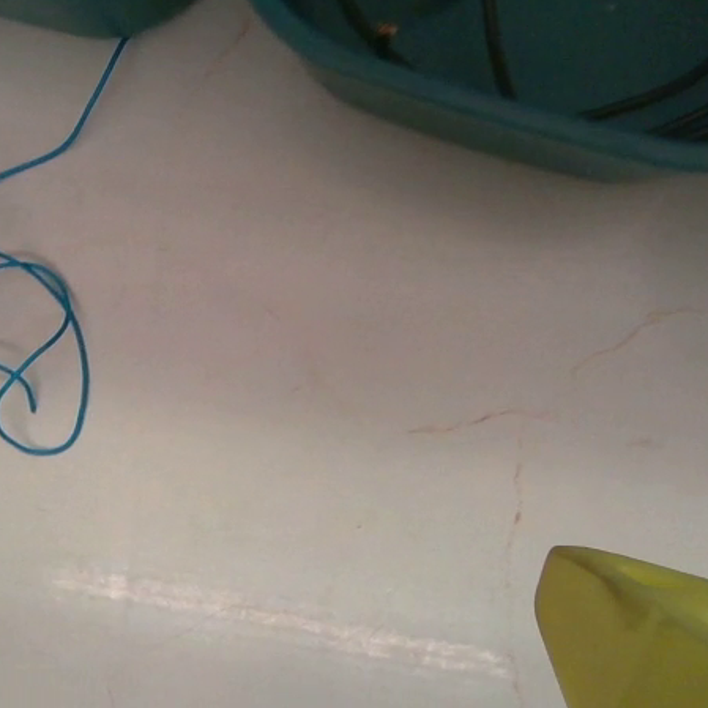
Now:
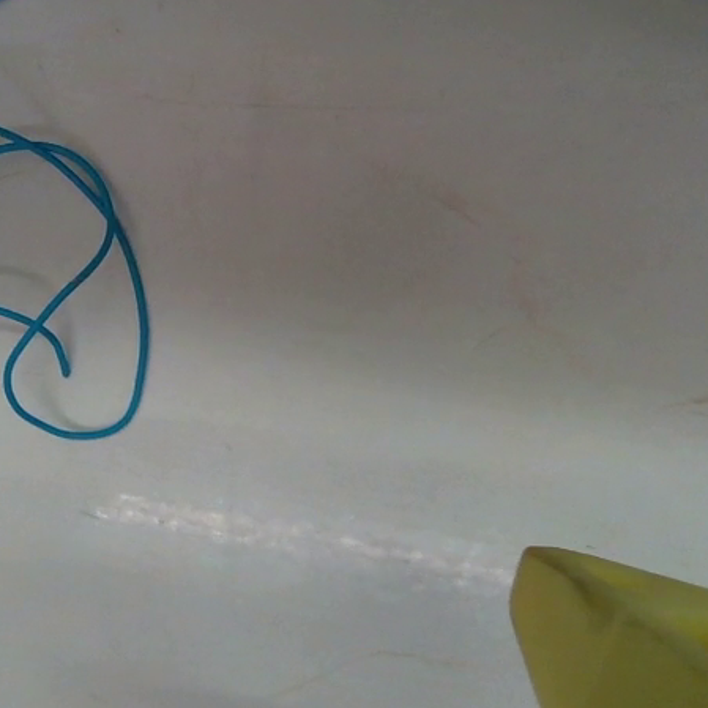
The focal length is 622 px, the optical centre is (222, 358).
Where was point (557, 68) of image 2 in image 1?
[322, 238]
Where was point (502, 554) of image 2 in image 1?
[305, 533]
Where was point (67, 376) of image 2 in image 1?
[33, 411]
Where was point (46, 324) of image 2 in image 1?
[22, 374]
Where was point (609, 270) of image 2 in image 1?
[356, 352]
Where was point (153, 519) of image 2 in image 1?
[85, 511]
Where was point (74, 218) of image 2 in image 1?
[45, 310]
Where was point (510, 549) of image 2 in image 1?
[309, 530]
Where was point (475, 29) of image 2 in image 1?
[278, 214]
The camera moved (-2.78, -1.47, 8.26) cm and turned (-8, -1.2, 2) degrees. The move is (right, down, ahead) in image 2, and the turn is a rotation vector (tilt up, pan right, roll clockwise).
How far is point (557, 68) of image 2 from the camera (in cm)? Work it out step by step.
In image 1: (322, 238)
Lens distortion: small
Corrected for the turn = (322, 238) rotated by (8, 1.2, -2) degrees = (334, 140)
Parallax in x = 334 - 557 = -223 px
Pixels from centre = 334 - 222 = 112 px
Depth = (focal length × move right - pixels from centre × move ahead) / parallax = (622 × (-2.78) - 112 × 8.26) / (-223) = (-1729.16 - 925.12) / (-223) = -2654.28 / (-223) = 11.9 cm
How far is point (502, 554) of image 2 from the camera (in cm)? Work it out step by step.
In image 1: (305, 533)
Lens distortion: small
Corrected for the turn = (305, 533) rotated by (8, 1.2, -2) degrees = (320, 440)
Parallax in x = 320 - 502 = -182 px
Pixels from centre = 320 - 222 = 98 px
Depth = (focal length × move right - pixels from centre × move ahead) / parallax = (622 × (-2.78) - 98 × 8.26) / (-182) = (-1729.16 - 809.48) / (-182) = -2538.64 / (-182) = 13.9 cm
